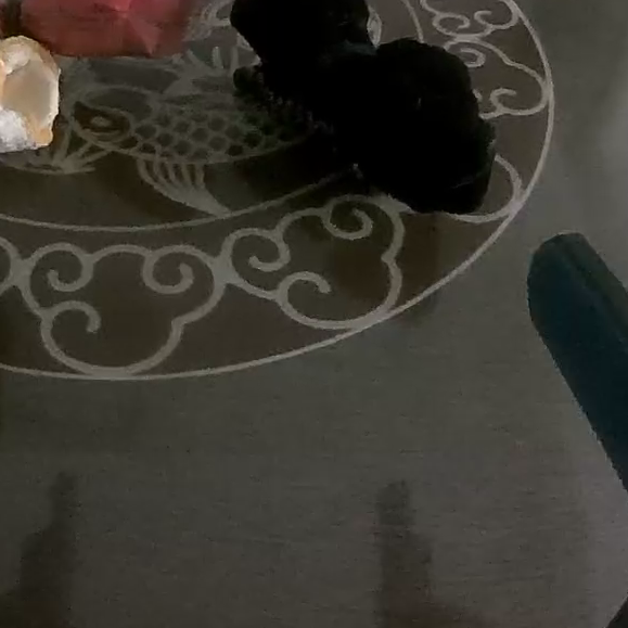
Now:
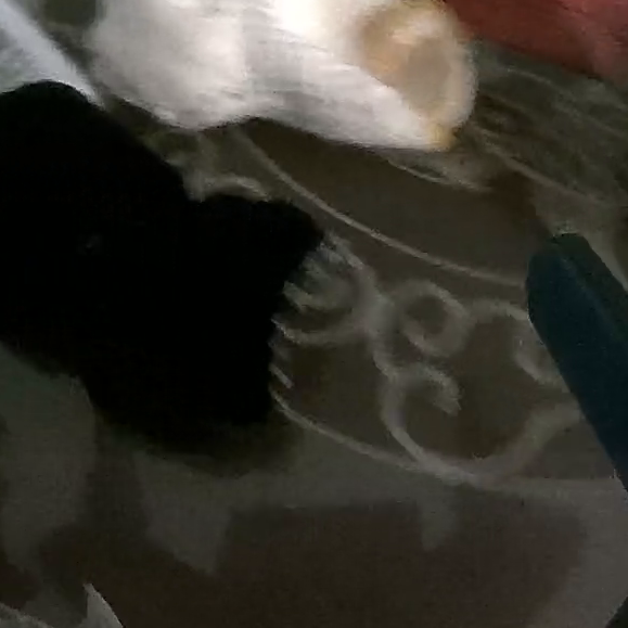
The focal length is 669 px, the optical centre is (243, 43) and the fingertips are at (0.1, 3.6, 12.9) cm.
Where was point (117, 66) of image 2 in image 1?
out of view
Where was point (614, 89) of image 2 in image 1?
[197, 82]
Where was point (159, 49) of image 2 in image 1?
out of view
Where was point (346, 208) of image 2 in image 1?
out of view
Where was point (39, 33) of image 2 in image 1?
out of view
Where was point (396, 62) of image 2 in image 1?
[3, 85]
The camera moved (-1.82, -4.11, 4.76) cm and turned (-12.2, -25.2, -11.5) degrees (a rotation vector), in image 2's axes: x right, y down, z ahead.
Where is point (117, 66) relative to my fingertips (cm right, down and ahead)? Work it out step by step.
Same point in image 1: out of view, so can't triangulate
Depth ≈ 17.3 cm
Right of the camera = (x - centre x) × depth / focal length = (117 - 243) × 17.3 / 669 = -3.3 cm
Down from the camera = (y - centre y) × depth / focal length = (66 - 43) × 17.3 / 669 = 0.6 cm
From the fingertips = (right, down, depth) - fingertips = (-3.3, 0.6, 17.3) - (0.1, 3.6, 12.9) = (-3.4, -3.0, 4.4) cm
Between the fingers? no
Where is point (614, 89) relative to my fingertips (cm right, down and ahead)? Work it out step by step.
Same point in image 1: (197, 82)
Lens distortion: significant, but it mostly cancels in the depth
Without the rotation = (197, 82) rotated by (12.2, 25.2, 11.5) degrees = (511, -44)
Shift in y = -44 - 89 = -133 px
Pixels from centre = -44 - 43 = -87 px
Depth = (focal length × move down - pixels from centre × move ahead) / shift = (669 × (-4.11) - (-87) × 4.76) / (-133) = (-2749.59 - (-414.12)) / (-133) = -2335.47 / (-133) = 17.6 cm
Right of the camera ≈ 11.0 cm
Down from the camera ≈ 1.4 cm
From the fingertips = (right, down, depth) - fingertips = (11.0, 1.4, 17.6) - (0.1, 3.6, 12.9) = (10.9, -2.2, 4.7) cm
Between the fingers? no
